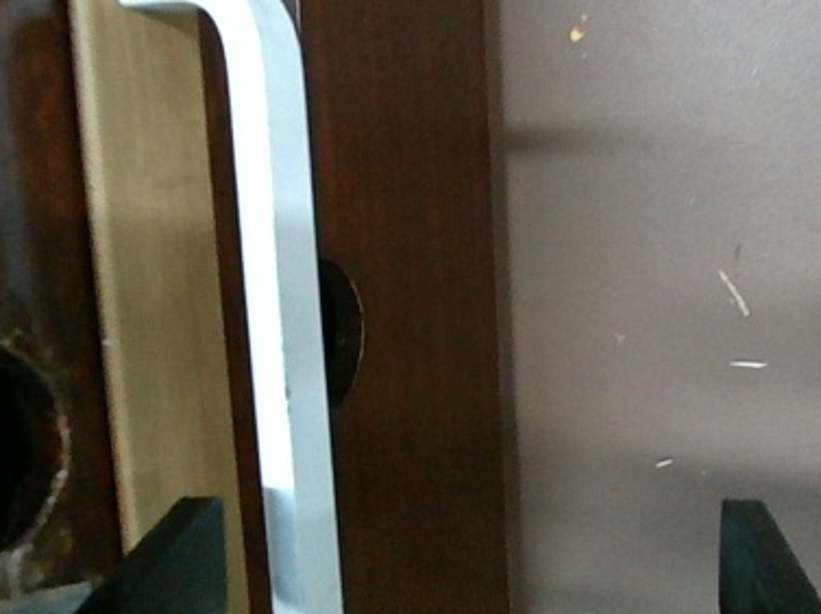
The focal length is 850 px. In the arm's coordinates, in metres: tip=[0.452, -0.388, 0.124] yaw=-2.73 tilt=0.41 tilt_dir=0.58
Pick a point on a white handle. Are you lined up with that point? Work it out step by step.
White handle: pixel (279, 325)
Going straight down, the gripper lands at: (650, 327)
Error right in the picture ≈ -0.026 m
Error up in the picture ≈ 0.044 m
Picture right, in the arm's axes = (cos(yaw), sin(yaw)) = (cos(-2.73), sin(-2.73)) = (-0.916, -0.400)
Picture up, in the arm's axes = (-sin(yaw), cos(yaw)) = (0.400, -0.916)
Move = error right · picture right + error up · picture up = -0.026 · (-0.916, -0.400) + 0.044 · (0.400, -0.916) = (0.041, -0.030) m
New position = tip + move = (0.452, -0.388) + (0.041, -0.030) = (0.493, -0.418) m
Distance to move = √(0.041² + (-0.030)²) = 0.051 m
Lined up (within 0.02 m)? 0.051 ≥ 0.02, so no
